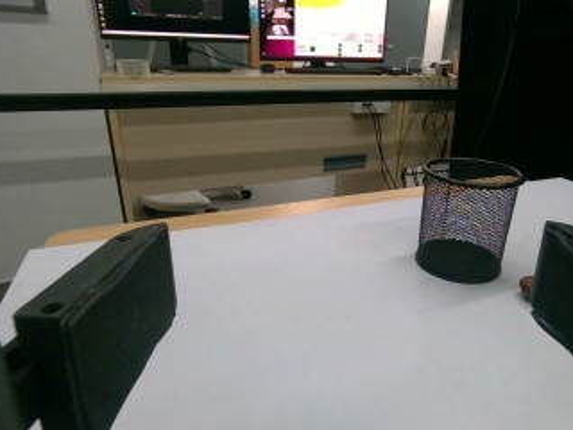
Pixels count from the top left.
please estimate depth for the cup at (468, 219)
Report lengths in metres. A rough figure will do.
0.33
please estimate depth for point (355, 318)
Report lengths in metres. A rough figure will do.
0.31
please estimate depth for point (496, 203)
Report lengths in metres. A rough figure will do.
0.32
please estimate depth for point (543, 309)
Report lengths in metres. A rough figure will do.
0.08
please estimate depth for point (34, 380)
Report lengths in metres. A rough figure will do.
0.06
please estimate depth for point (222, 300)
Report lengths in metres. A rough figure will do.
0.33
